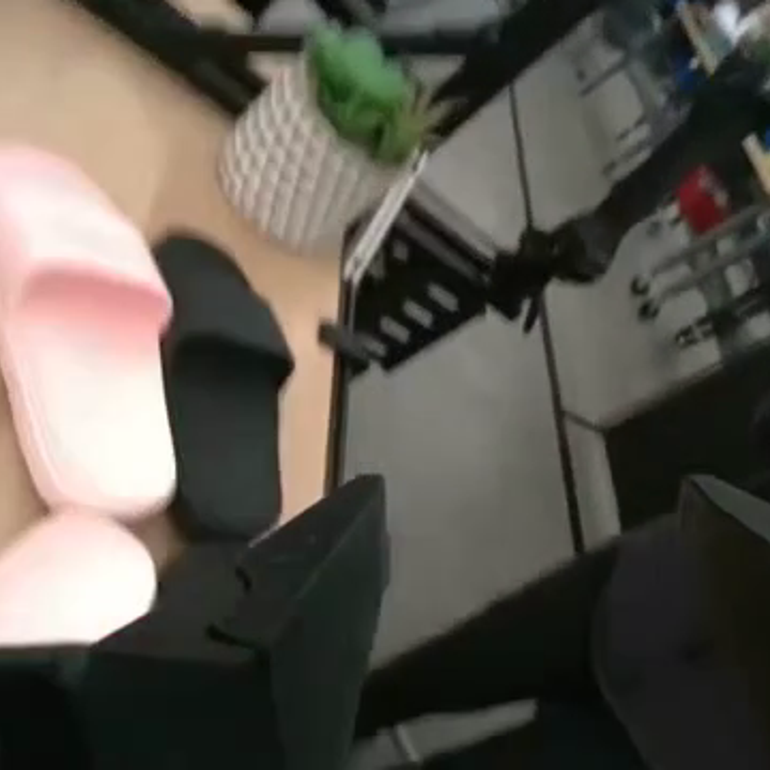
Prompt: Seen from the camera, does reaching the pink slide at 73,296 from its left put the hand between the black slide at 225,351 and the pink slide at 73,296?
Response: No

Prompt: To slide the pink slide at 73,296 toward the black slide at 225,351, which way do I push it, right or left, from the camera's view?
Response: Right

